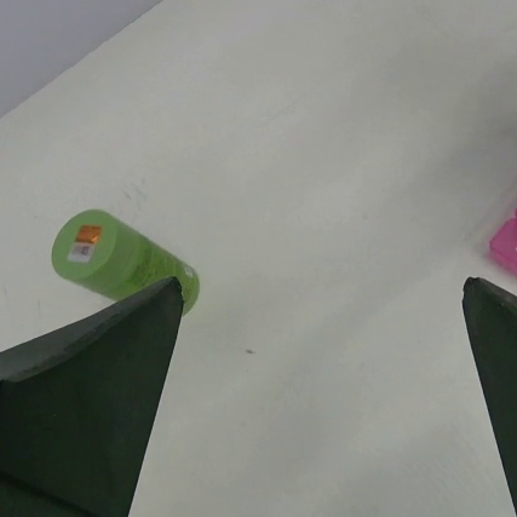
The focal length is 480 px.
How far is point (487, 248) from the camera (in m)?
0.335
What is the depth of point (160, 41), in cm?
53.1
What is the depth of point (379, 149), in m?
0.393
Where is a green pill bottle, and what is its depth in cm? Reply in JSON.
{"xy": [101, 253], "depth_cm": 29.3}
